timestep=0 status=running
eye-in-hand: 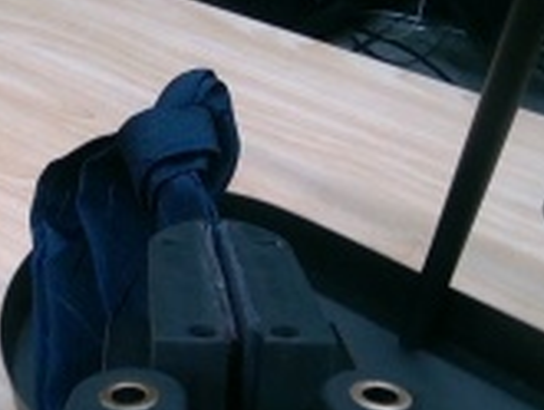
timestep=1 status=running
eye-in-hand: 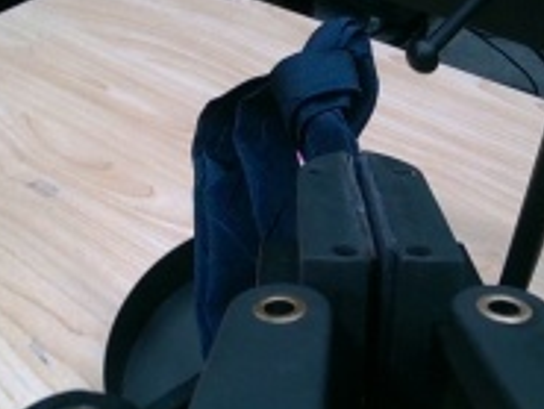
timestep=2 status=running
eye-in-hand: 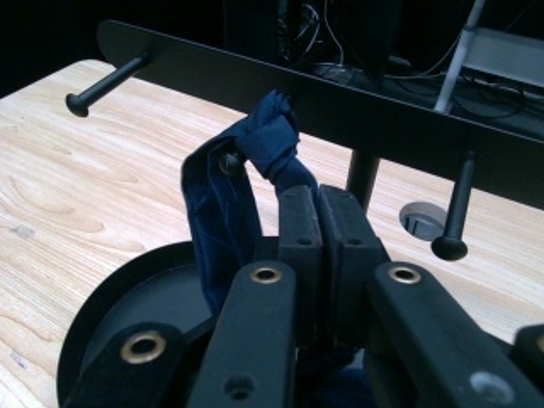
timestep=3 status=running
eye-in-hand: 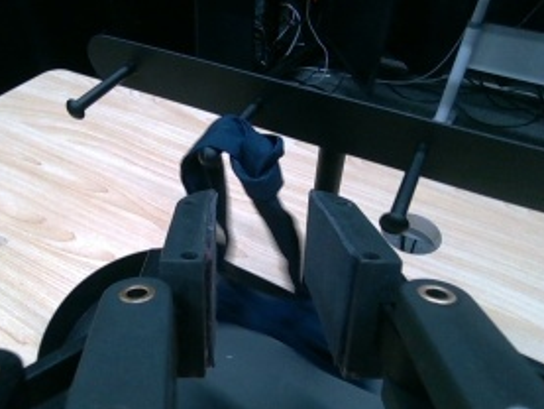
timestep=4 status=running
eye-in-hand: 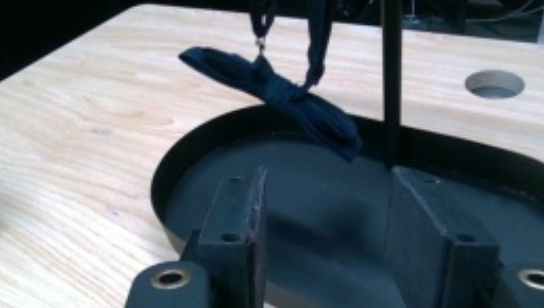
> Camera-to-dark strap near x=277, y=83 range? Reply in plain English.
The image puts the dark strap near x=277, y=83 at a depth of 0.290 meters.
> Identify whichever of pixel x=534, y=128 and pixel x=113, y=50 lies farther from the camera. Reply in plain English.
Of the two, pixel x=534, y=128 and pixel x=113, y=50, the farther is pixel x=113, y=50.
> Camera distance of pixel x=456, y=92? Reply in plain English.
From the viewpoint of this photo, pixel x=456, y=92 is 0.406 meters away.
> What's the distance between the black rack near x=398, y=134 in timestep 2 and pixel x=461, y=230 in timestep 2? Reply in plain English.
The straight-line distance between the black rack near x=398, y=134 in timestep 2 and pixel x=461, y=230 in timestep 2 is 0.042 meters.
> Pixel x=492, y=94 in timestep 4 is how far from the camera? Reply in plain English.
The camera sees pixel x=492, y=94 in timestep 4 at a depth of 0.421 meters.
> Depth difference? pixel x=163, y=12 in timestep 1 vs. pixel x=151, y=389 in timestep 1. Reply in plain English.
The distance from the camera to pixel x=163, y=12 in timestep 1 exceeds that to pixel x=151, y=389 in timestep 1 by 0.268 meters.
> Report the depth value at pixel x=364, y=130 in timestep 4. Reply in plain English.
Pixel x=364, y=130 in timestep 4 is at a depth of 0.348 meters.
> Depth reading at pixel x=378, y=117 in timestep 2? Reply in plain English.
Relative to the camera, pixel x=378, y=117 in timestep 2 sits at a depth of 0.125 meters.
